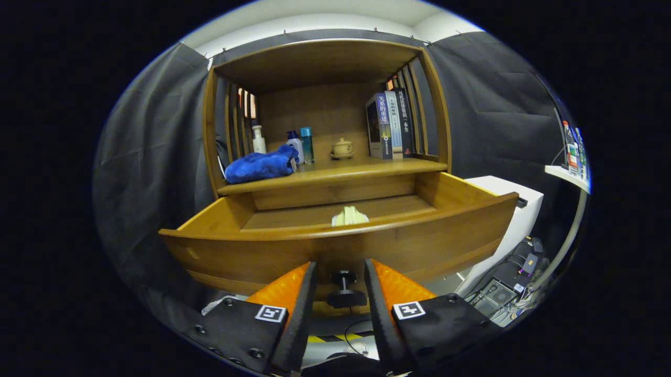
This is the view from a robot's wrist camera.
What is the depth value of the little lidded pot at x=343, y=147?
A) 590 mm
B) 291 mm
A
What's the length of the vector from the dark round knob at x=343, y=282 to the little lidded pot at x=343, y=147?
A) 56 mm
B) 253 mm
C) 119 mm
D) 537 mm
D
How do the dark round knob at x=343, y=282 and the blue cloth at x=261, y=165 compare, which is closer to the camera?
A) the blue cloth
B) the dark round knob
B
